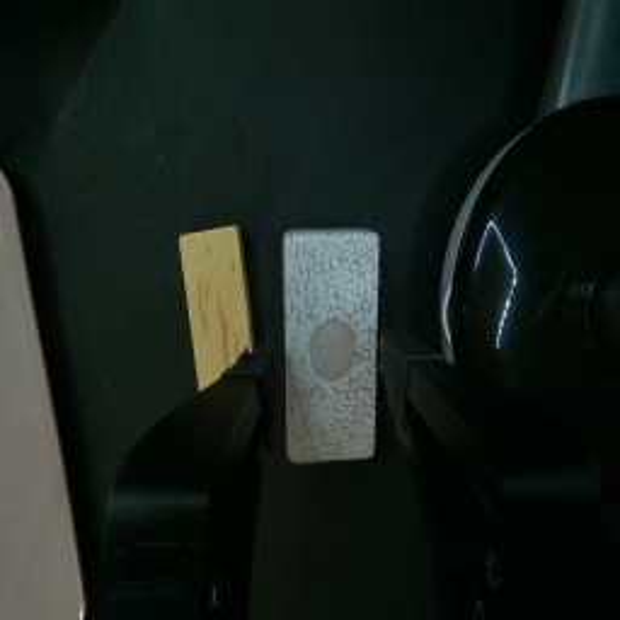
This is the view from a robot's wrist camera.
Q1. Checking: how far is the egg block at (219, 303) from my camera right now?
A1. 15.6cm

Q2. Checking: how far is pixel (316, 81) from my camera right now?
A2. 15.8cm

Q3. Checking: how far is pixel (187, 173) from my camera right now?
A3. 16.2cm

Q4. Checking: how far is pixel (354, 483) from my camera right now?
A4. 16.9cm

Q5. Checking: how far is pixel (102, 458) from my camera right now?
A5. 17.1cm

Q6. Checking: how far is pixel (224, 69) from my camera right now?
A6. 15.9cm

